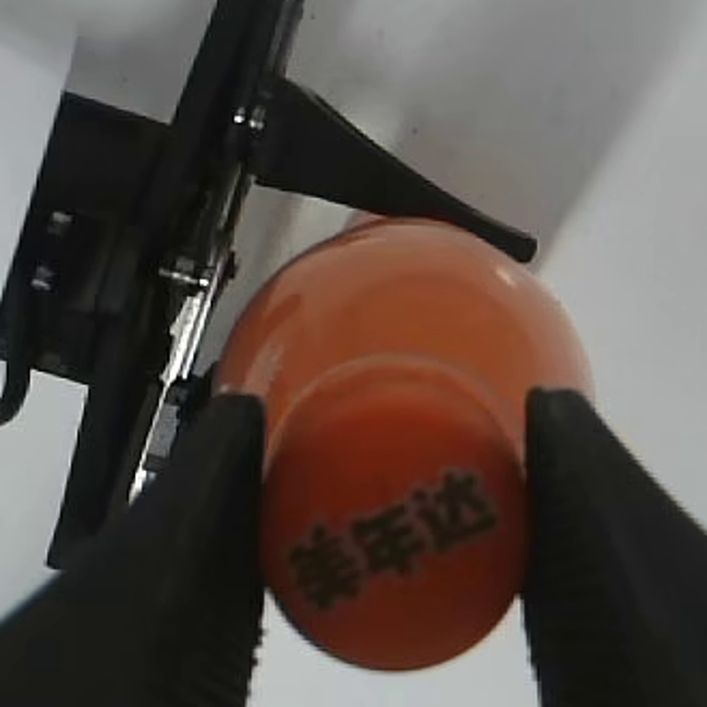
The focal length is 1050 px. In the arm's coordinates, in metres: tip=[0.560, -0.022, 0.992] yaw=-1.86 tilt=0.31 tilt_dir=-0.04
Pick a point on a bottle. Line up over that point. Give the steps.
Bottle: at (415, 583)
Going straight down, the gripper lands at: (399, 476)
Offset right in the image ≈ 0.003 m
Offset up in the image ≈ -0.007 m
Image right, in the arm's axes = (cos(yaw), sin(yaw)) = (cos(-1.86), sin(-1.86)) = (-0.285, -0.958)
Image up, in the arm's axes = (-sin(yaw), cos(yaw)) = (0.958, -0.285)
Move = offset right × image right + offset up × image up = 0.003 × (-0.285, -0.958) + (-0.007) × (0.958, -0.285) = (-0.008, -0.001) m
New position = tip + move = (0.560, -0.022) + (-0.008, -0.001) = (0.552, -0.023) m
Distance to move = √((-0.008)² + (-0.001)²) = 0.008 m
Lined up before moving (within 0.02 m)? 0.008 < 0.02, so yes
